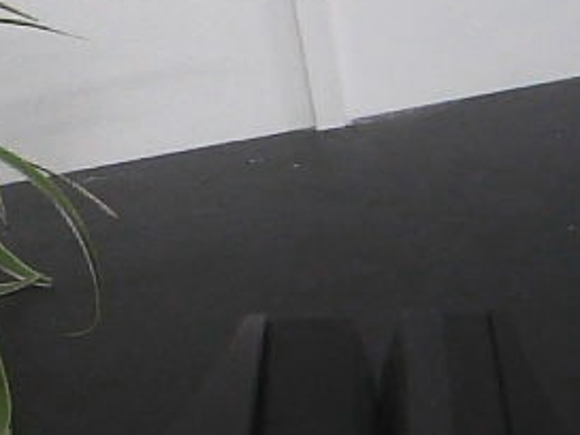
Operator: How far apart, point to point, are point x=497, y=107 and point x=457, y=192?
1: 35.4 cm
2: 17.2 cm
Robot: 2
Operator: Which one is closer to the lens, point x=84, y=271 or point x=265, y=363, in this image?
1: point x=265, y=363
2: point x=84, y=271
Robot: 1
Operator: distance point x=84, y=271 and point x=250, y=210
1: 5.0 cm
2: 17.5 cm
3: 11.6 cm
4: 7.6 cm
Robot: 3
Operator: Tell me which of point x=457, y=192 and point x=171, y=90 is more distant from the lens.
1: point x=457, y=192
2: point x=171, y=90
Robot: 2
